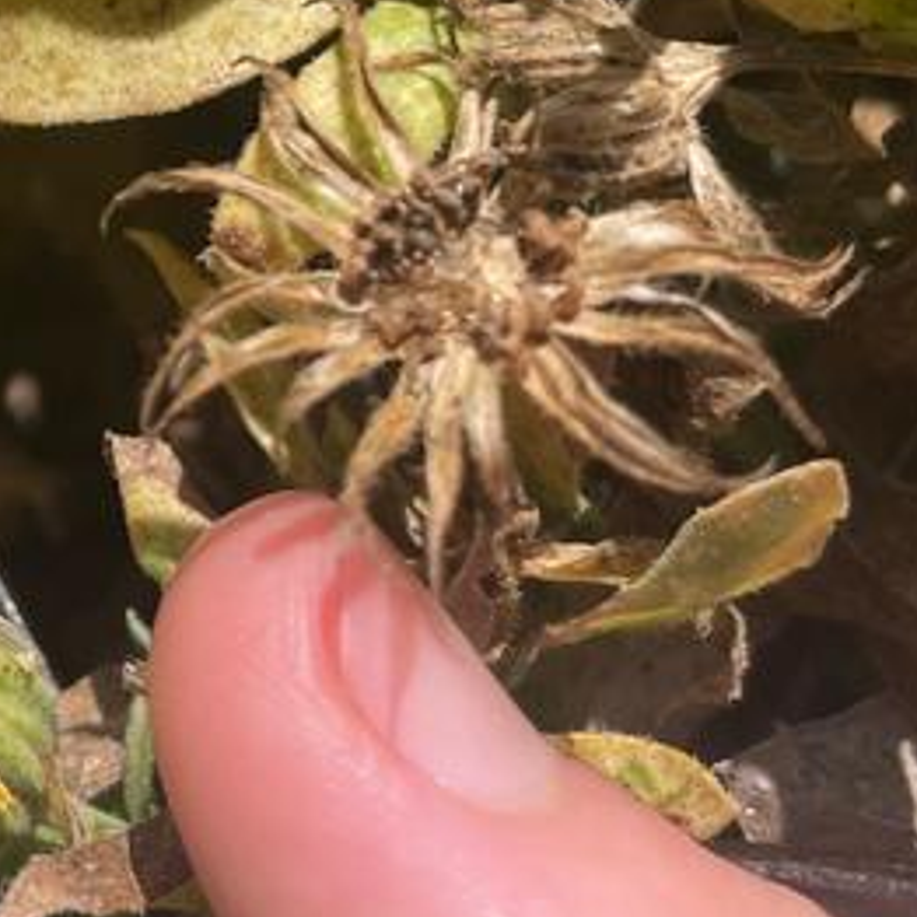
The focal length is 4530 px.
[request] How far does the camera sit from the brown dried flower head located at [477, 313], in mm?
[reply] ~257 millimeters
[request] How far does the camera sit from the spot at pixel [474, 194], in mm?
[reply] ~263 millimeters
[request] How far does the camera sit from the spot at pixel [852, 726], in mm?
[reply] ~310 millimeters
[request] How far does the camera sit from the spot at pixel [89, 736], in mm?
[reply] ~306 millimeters
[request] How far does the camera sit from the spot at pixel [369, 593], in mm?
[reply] ~266 millimeters
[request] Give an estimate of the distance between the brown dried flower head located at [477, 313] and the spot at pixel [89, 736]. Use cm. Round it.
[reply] ~6 centimeters
